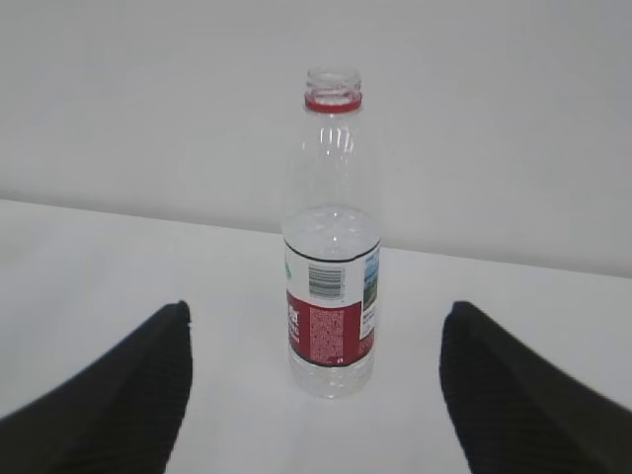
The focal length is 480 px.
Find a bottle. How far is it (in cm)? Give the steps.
Location: (330, 226)
Opposite edges: (282, 231), (379, 234)
Size in the image = √((379 - 282)² + (234 - 231)²) = 97 px
True size ≈ 5.9 cm
Distance = focal length · true size / size in the image = 480 · 5.9 / 97 = 29.2 cm
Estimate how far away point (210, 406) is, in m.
0.349
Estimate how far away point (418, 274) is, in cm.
47.6
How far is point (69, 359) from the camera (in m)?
0.387
